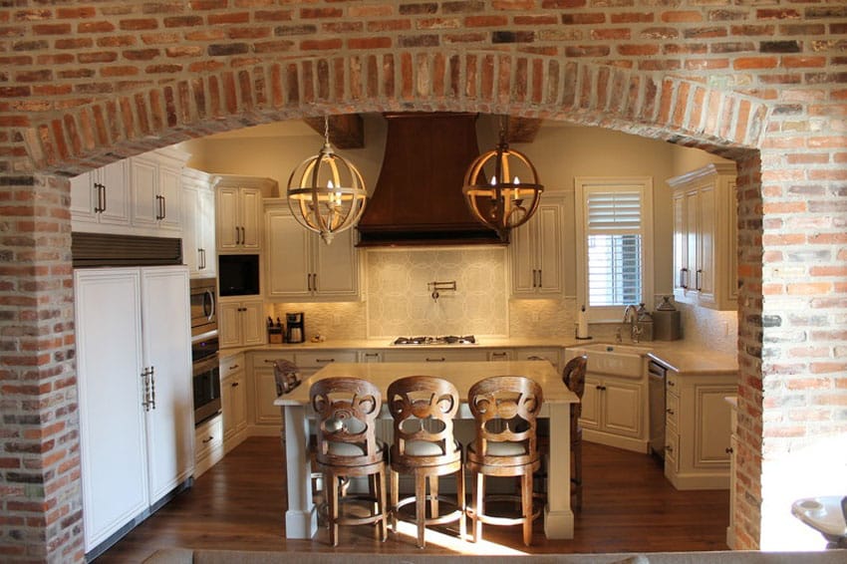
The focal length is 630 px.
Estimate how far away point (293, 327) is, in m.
7.02
